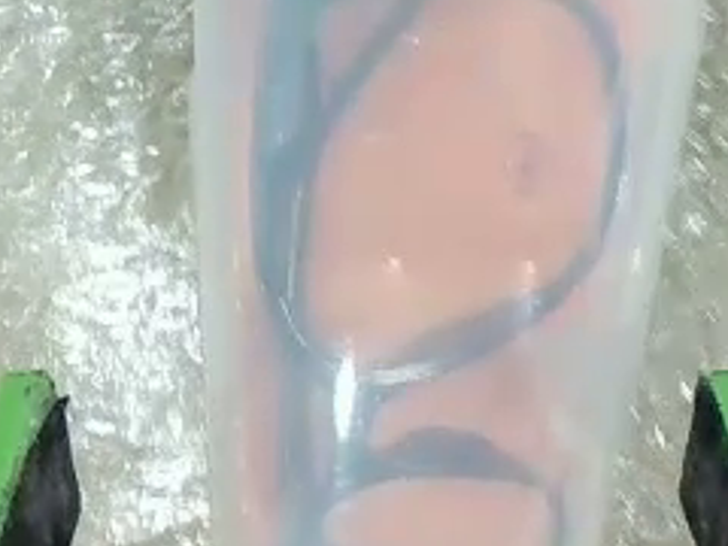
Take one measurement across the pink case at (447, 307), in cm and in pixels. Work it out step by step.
True size ~ 7.0 cm
Edges: (201, 300), (646, 313)
Size in pixels = sqrt((646 - 201)**2 + (313 - 300)**2) = 445 px
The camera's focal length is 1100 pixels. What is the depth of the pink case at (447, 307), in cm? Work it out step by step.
Distance = focal length * true size / size in pixels = 1100 * 7.0 / 445 = 17.3 cm
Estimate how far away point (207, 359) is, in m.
0.174
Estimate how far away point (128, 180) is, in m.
0.162
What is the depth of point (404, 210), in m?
0.163
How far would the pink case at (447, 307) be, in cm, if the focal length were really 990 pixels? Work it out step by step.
Distance = focal length * true size / size in pixels = 990 * 7.0 / 445 = 15.6 cm
